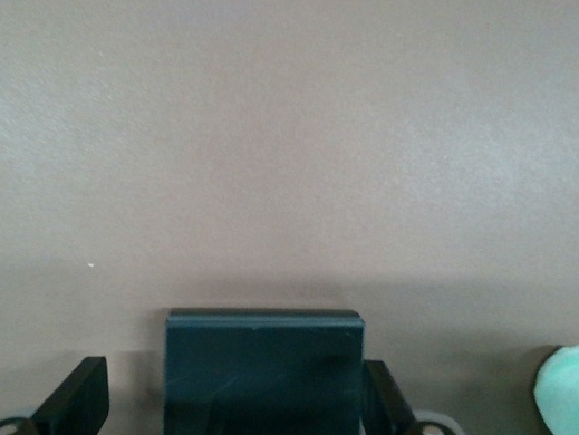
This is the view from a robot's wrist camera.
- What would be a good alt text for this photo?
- A wrist camera view of a plain, light greyish surface with dark gripper parts along the bottom edge and a turquoise object partly visible at the lower right.
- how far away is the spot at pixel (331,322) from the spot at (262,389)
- 0.034 metres
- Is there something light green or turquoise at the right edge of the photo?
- Yes, a rounded turquoise shape is partly in view there.
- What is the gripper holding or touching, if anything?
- Seemingly nothing
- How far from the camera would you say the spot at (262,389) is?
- 0.151 metres
